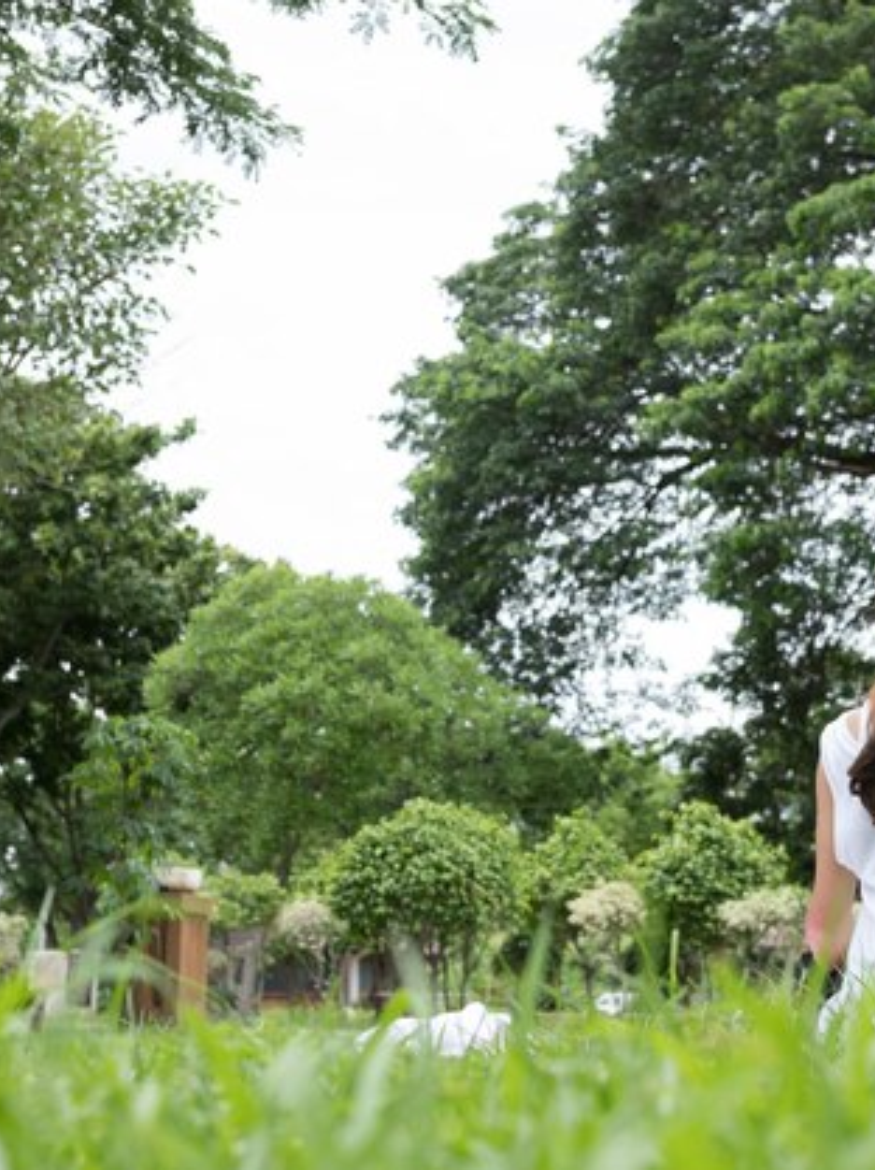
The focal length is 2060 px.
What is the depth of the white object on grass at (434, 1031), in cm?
228.5
